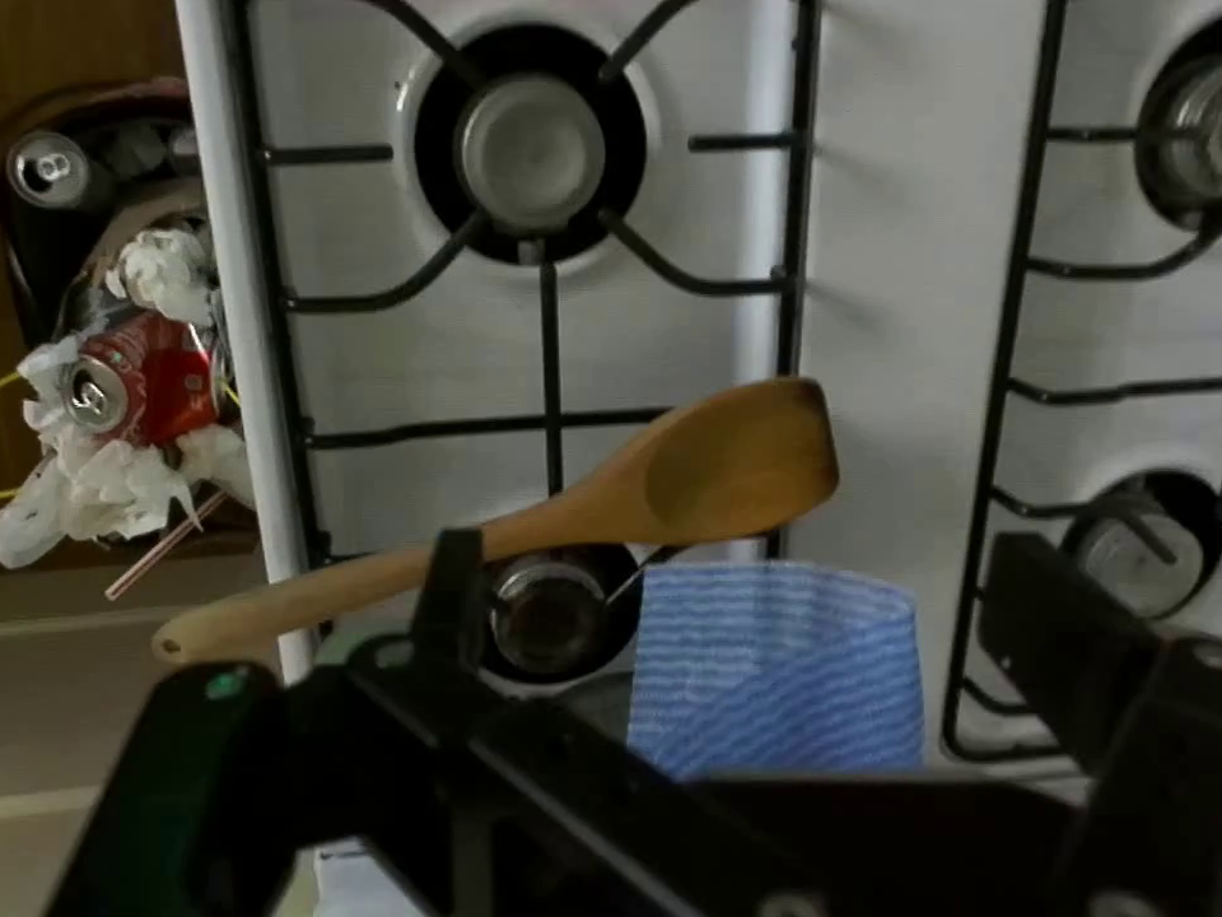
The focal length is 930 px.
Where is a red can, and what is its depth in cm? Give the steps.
Location: (143, 386)
Edges: (72, 414), (211, 352)
Span in pixels = sqrt((211 - 72)^2 + (414 - 352)^2) = 152 px
Actual span ≈ 10.3 cm
Depth = focal length * actual span / span in pixels = 930 * 10.3 / 152 = 63.0 cm
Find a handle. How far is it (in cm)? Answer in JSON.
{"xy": [273, 609], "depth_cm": 39.6}
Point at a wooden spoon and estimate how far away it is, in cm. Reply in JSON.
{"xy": [726, 469], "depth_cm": 41.5}
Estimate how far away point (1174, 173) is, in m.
0.437
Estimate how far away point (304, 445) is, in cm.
41.5
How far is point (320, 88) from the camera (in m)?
0.387
